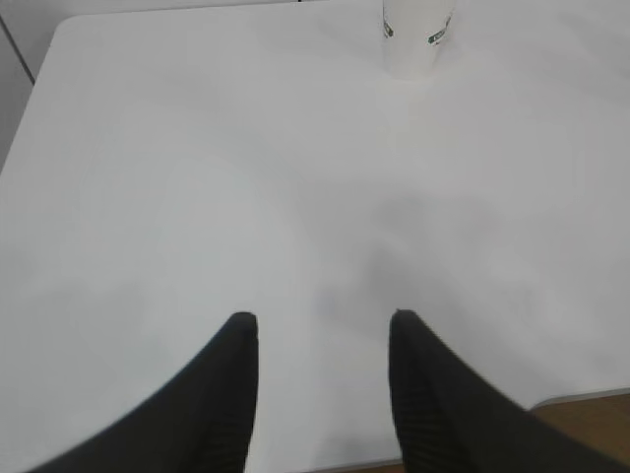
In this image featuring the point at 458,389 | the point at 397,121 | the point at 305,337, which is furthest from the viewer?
the point at 397,121

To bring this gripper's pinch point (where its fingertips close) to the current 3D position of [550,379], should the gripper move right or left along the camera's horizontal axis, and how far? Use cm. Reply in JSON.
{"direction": "right", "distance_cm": 14.4}

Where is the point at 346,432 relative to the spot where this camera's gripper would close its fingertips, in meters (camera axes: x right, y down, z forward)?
(0.014, 0.094, 0.174)

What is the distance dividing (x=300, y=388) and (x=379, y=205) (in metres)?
0.160

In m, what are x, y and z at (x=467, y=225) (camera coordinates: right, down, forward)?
(0.117, 0.002, 0.382)

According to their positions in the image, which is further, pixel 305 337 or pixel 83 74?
pixel 83 74

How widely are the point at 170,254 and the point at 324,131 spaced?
0.587 ft

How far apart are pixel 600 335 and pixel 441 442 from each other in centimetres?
30.5

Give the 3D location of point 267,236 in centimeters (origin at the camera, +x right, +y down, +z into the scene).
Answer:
(-4.0, 1.1, 37.8)

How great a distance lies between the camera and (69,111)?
1.519ft

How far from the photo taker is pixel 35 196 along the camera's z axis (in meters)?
0.401

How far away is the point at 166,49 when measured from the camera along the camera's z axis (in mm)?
526

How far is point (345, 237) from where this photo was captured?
1.229 ft

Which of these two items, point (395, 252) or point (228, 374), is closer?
point (228, 374)

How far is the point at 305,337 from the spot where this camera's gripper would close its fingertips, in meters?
0.213

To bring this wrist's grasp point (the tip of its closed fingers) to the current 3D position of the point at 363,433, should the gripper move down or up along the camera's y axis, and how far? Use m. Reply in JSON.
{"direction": "down", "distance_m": 0.095}

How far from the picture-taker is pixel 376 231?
379mm

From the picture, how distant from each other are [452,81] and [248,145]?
0.716 feet

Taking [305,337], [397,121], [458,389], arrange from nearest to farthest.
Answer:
1. [458,389]
2. [305,337]
3. [397,121]

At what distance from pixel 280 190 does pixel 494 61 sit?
0.919 feet

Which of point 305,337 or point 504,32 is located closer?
point 305,337

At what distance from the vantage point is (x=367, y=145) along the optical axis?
43.6 centimetres

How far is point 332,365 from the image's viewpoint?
31.6 cm

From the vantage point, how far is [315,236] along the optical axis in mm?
376

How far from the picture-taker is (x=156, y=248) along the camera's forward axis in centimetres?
37.0

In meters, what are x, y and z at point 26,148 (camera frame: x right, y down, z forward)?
(-0.261, -0.066, 0.435)

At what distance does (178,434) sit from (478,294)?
308mm
